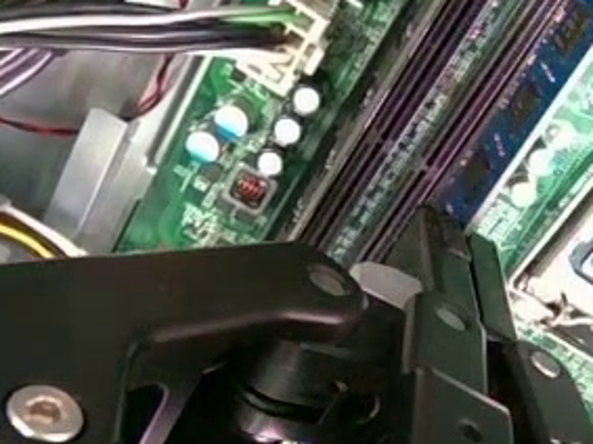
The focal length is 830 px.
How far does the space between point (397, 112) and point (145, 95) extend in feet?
0.216

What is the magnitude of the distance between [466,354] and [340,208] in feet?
0.310

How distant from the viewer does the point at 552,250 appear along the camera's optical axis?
0.204 metres

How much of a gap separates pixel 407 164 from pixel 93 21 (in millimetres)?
81

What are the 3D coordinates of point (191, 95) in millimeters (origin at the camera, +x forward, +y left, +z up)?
(208, 25, 30)

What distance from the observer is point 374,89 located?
0.618 feet

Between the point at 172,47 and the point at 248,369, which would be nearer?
the point at 248,369

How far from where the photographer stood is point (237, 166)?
205 mm

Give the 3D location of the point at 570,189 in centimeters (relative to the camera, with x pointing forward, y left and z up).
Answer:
(20.0, -6.7, 0.8)

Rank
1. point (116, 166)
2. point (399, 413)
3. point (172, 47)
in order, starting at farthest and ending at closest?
point (116, 166) → point (172, 47) → point (399, 413)

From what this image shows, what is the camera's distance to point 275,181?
0.670ft

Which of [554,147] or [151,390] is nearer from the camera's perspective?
[151,390]

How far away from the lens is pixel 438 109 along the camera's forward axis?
0.194 m

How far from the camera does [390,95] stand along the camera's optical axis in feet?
0.624

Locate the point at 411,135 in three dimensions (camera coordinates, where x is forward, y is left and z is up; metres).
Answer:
(0.196, -0.027, 0.020)

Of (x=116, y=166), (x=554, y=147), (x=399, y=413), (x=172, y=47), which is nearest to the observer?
(x=399, y=413)

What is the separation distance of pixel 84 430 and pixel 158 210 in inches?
5.84

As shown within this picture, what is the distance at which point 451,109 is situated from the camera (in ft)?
0.635

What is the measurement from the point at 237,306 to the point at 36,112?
0.146m

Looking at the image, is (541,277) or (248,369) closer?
(248,369)

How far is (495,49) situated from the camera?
7.31 inches

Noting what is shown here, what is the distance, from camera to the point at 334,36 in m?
0.189

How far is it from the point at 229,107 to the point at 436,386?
0.377ft
